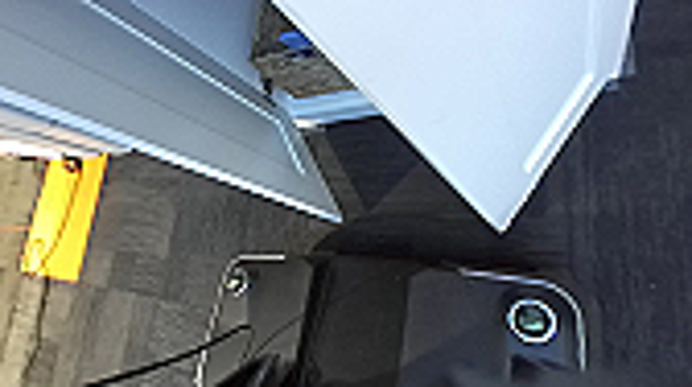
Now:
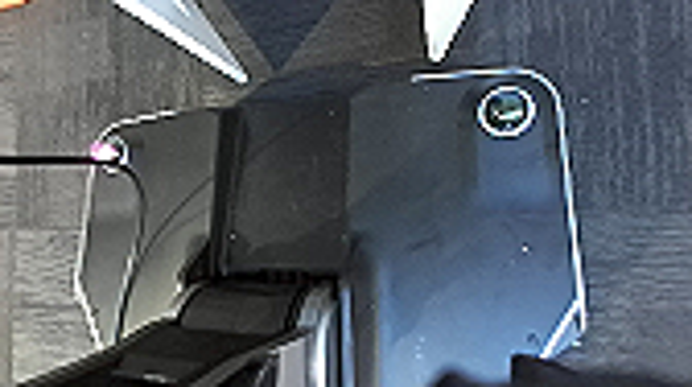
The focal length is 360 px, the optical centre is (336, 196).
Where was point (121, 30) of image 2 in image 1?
hidden
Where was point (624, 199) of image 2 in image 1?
out of view
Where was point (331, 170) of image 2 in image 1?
[392, 328]
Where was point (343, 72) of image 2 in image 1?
[421, 220]
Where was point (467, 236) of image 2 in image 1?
out of view
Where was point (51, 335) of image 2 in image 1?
out of view
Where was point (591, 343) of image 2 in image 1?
out of view
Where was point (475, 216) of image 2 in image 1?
out of view
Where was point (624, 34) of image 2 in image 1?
out of view
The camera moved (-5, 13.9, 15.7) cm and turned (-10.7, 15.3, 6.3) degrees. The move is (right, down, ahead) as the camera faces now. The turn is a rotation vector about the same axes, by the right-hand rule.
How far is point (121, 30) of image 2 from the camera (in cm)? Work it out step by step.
Same point in image 1: hidden, so can't triangulate
Depth by eye ≈ 90.0 cm
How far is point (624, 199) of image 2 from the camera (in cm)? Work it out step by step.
Same point in image 1: out of view, so can't triangulate
Depth by eye ≈ 59.5 cm
